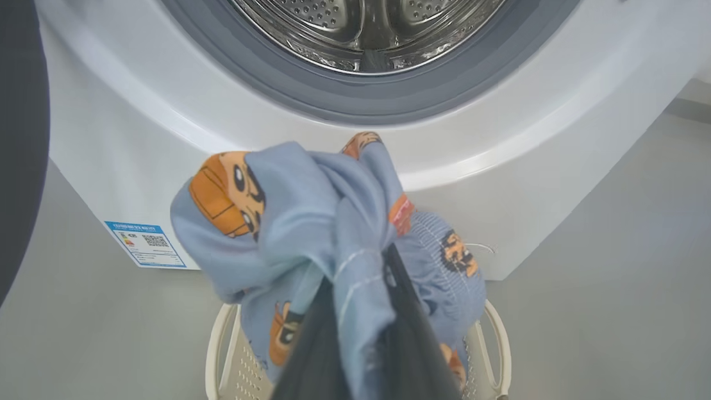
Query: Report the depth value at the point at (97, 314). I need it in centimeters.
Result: 44 centimeters
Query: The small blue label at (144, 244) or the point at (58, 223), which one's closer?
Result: the small blue label at (144, 244)
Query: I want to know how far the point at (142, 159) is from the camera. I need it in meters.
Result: 0.31 meters
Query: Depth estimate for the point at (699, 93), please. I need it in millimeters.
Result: 1064 millimeters
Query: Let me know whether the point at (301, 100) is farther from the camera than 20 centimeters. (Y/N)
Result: Y
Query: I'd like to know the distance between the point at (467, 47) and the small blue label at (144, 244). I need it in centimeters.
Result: 45 centimeters
